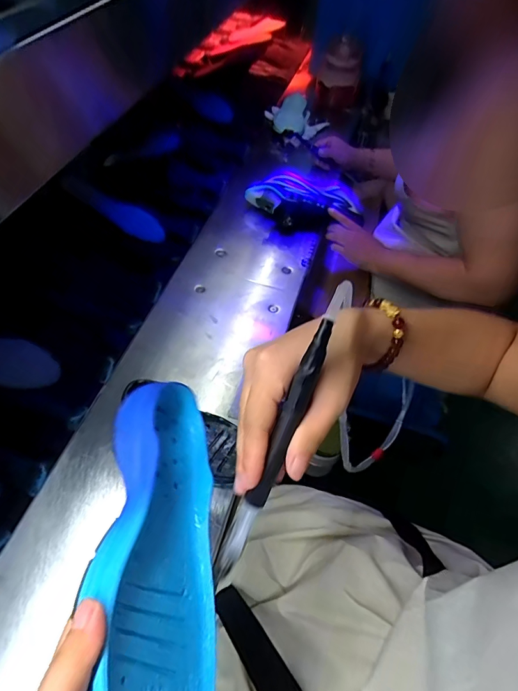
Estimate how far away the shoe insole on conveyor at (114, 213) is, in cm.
82.7
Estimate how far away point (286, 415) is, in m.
0.227
